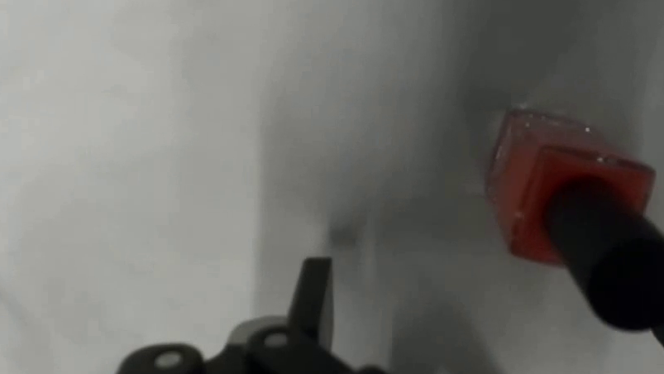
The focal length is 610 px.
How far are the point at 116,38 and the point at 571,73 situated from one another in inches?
4.97

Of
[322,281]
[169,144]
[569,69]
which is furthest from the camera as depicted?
[169,144]

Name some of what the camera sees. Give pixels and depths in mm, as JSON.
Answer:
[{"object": "upright red nail polish bottle", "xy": [523, 184], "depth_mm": 132}]

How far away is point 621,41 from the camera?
15.7 cm

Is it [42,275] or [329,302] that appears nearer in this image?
[329,302]

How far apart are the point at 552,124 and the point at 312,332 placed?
8.3cm

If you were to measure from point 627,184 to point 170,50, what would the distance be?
12.4cm

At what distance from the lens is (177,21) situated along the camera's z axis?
0.171m

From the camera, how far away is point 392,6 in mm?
163

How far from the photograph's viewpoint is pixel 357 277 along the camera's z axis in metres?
0.188

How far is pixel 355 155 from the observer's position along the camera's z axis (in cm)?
17.6

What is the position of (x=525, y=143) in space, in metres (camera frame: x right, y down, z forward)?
(0.046, -0.010, 0.141)

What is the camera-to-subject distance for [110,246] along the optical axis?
195 millimetres

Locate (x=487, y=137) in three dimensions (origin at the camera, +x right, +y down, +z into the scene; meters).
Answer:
(0.044, -0.014, 0.170)

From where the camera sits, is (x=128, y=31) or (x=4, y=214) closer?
(x=128, y=31)

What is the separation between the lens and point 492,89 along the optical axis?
0.543ft

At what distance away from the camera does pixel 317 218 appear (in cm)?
18.4
